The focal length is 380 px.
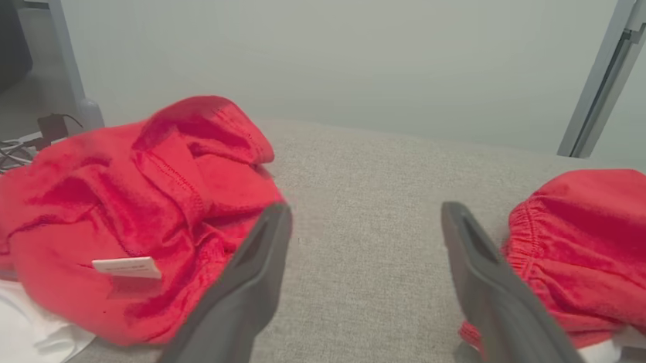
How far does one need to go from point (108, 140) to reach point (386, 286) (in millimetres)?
214

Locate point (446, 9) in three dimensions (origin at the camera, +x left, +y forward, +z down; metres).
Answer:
(-0.205, 0.612, -0.288)

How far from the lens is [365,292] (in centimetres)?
23.2

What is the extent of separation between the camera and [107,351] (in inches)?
8.05

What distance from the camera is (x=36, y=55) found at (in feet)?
5.969

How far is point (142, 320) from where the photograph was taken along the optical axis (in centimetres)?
20.5

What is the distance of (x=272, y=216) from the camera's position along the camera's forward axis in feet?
0.321

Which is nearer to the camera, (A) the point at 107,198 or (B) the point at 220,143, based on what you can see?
(A) the point at 107,198

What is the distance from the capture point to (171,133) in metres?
0.296

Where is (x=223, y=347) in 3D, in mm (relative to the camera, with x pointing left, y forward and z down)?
(17, 68, 29)

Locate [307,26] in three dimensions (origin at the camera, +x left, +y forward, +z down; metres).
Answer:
(0.026, 0.669, -0.269)

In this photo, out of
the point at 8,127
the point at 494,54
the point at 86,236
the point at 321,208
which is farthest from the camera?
the point at 8,127

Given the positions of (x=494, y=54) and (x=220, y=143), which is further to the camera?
(x=494, y=54)

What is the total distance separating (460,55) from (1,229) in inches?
25.29

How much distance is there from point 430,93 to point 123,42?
57.6 cm

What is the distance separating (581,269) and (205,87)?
0.702 metres

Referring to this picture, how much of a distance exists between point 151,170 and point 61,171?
2.99 inches

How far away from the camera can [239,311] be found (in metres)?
0.074

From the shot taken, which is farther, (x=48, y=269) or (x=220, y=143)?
(x=220, y=143)

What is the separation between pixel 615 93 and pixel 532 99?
15.1 centimetres

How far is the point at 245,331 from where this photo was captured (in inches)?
2.97

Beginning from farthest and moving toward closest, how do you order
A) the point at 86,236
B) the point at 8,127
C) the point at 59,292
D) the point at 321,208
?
the point at 8,127
the point at 321,208
the point at 86,236
the point at 59,292

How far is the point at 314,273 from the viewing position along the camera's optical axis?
0.245 meters
